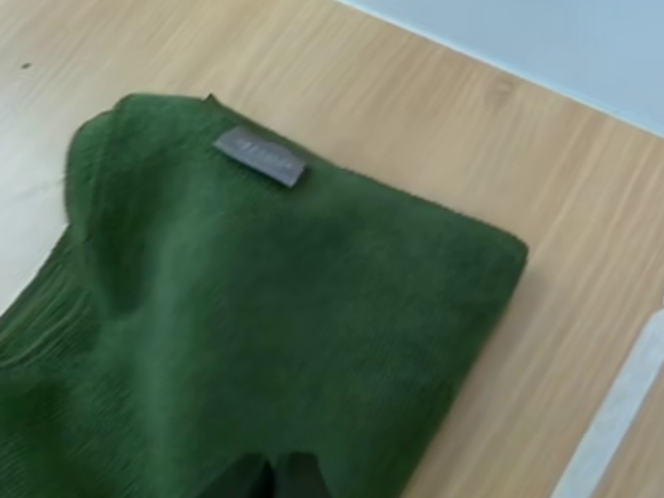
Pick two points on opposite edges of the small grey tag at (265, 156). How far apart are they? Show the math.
Physical size ≈ 3.5 cm
Edge pixels: (222, 135), (301, 174)
Apparent size = √((301 - 222)² + (174 - 135)²) = 88 px
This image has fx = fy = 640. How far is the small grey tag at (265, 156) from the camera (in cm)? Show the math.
Distance from the camera = focal length · physical size / apparent size = 640 · 3.5 / 88 = 25.5 cm
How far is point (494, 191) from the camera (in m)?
0.281
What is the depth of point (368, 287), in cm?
24.2
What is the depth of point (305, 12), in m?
0.335
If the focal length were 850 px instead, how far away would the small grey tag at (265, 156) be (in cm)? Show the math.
Distance from the camera = focal length · physical size / apparent size = 850 · 3.5 / 88 = 33.8 cm
